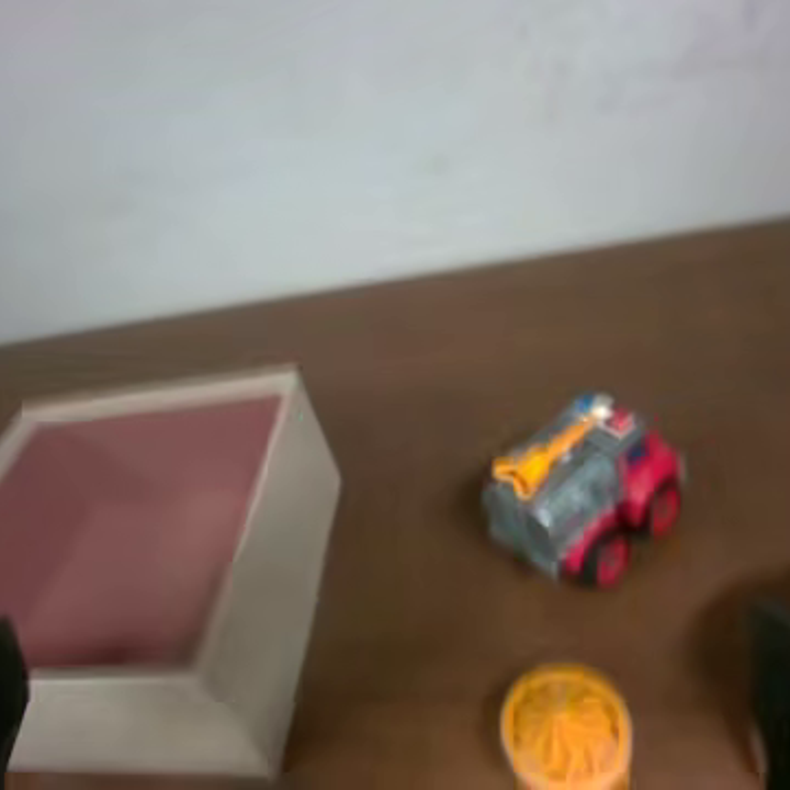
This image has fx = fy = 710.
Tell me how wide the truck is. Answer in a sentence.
It measures about 8.9 cm.
